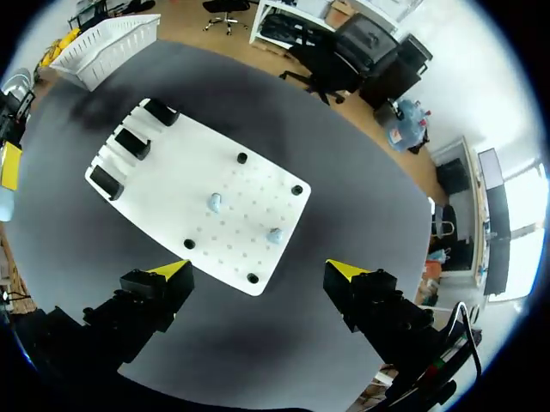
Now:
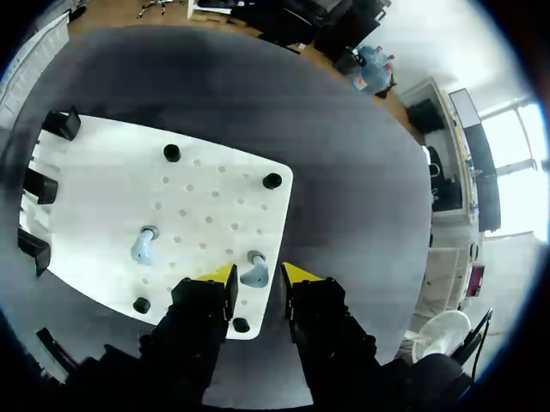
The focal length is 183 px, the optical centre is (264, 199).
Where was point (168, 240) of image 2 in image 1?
[225, 207]
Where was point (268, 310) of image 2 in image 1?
[272, 278]
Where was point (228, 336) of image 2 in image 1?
[239, 288]
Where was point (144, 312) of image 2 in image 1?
[191, 248]
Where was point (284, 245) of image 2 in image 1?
[295, 234]
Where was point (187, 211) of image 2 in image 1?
[242, 194]
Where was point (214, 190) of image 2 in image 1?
[261, 186]
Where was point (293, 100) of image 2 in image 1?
[322, 143]
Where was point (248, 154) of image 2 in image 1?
[286, 171]
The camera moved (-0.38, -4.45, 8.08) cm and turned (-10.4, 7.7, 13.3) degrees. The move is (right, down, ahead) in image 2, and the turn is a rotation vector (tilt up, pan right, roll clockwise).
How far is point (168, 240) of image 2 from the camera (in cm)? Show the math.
Match in image 1: (225, 207)
Lens distortion: too large to triangulate
Estimated depth ≈ 11.7 cm
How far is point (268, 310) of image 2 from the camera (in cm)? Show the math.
Match in image 1: (272, 278)
Lens distortion: too large to triangulate
Estimated depth ≈ 14.1 cm
